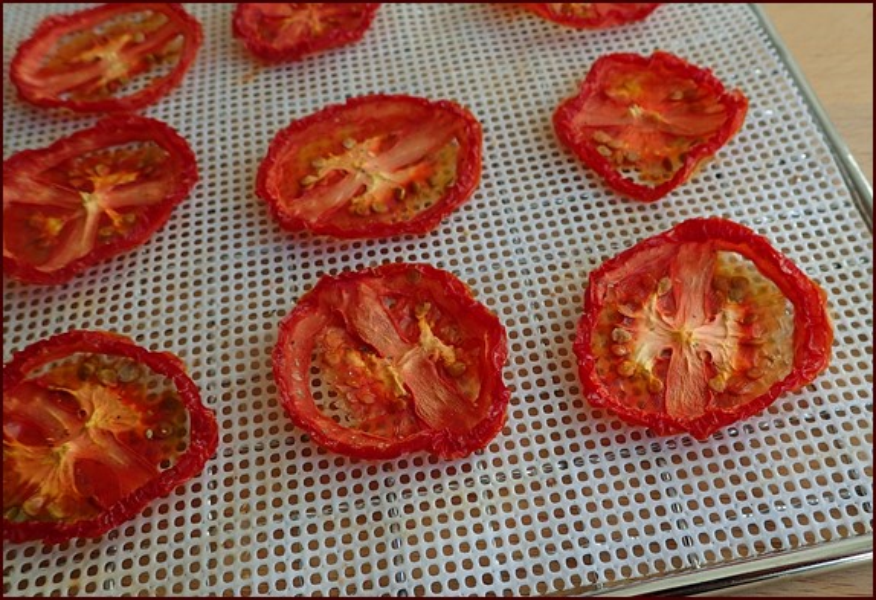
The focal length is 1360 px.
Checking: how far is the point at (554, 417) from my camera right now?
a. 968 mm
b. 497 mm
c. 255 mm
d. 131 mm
c. 255 mm

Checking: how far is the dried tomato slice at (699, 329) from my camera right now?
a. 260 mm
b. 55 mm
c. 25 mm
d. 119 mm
a. 260 mm

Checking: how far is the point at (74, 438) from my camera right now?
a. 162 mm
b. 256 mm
b. 256 mm

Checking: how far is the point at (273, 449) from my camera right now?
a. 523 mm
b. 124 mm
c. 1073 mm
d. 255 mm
d. 255 mm

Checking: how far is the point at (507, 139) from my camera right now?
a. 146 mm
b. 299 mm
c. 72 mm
b. 299 mm

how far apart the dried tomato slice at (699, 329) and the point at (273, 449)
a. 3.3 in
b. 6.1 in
a. 3.3 in

